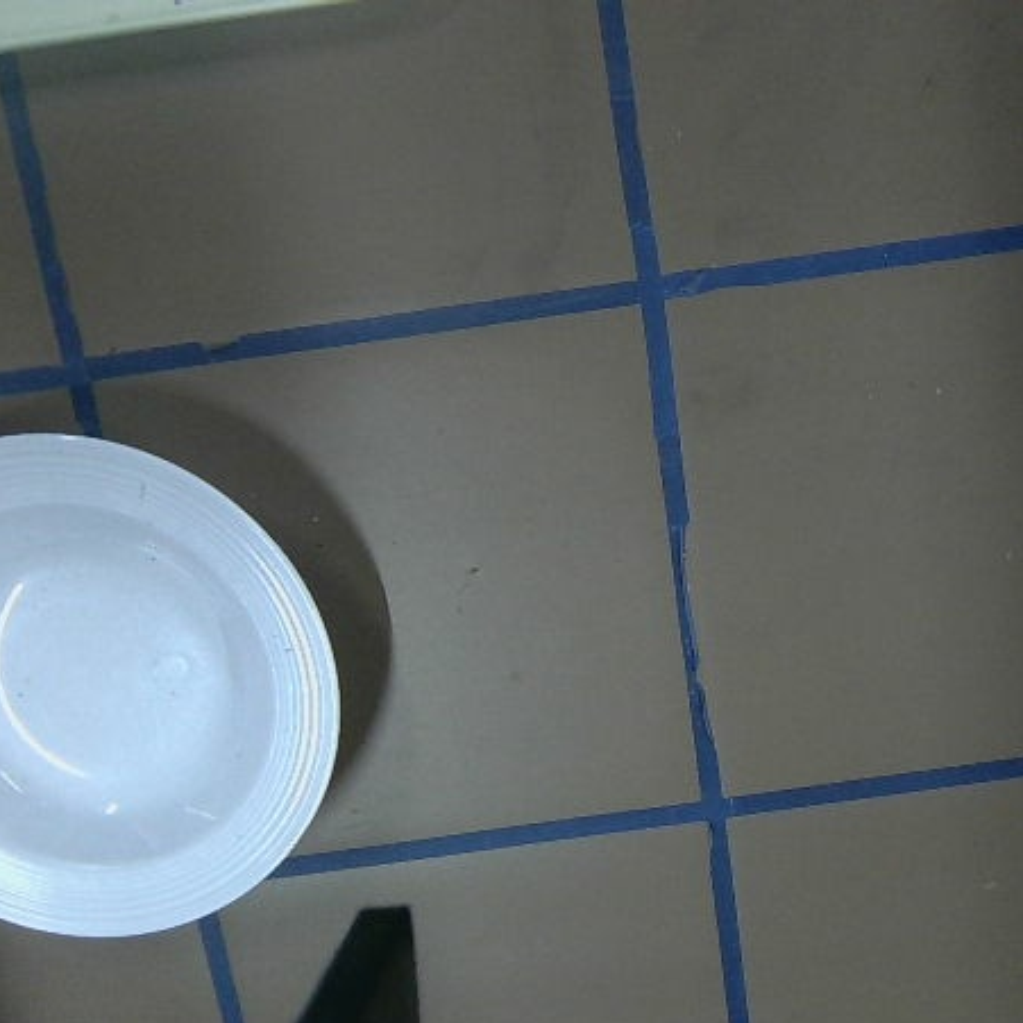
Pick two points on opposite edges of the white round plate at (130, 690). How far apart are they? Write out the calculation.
Physical size ≈ 21.5 cm
Opposite edges: (129, 447), (129, 933)
Apparent size = 933 − 447 = 486 px
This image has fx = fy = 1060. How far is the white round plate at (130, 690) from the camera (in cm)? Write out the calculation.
Depth = focal length × physical size ÷ apparent size = 1060 × 21.5 ÷ 486 = 46.9 cm
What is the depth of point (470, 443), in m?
0.457
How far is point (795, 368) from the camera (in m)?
0.454
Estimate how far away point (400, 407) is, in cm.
45.3
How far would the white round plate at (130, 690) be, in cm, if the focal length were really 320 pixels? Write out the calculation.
Depth = focal length × physical size ÷ apparent size = 320 × 21.5 ÷ 486 = 14.2 cm
